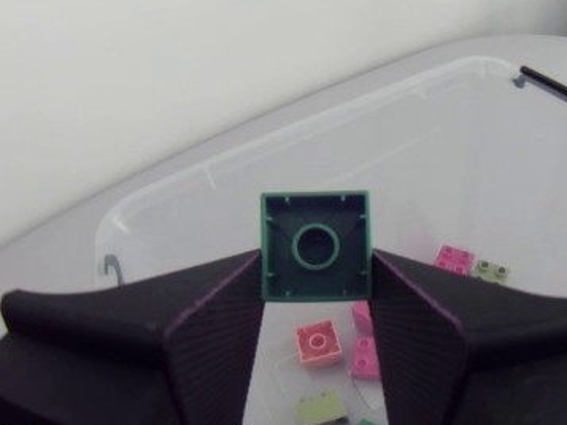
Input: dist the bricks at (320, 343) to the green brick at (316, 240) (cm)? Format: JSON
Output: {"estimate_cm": 19.0}
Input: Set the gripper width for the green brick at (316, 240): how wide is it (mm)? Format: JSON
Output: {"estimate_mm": 31}
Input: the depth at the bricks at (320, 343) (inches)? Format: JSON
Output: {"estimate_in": 9.9}
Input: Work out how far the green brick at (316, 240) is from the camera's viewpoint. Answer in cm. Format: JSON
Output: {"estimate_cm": 10.3}
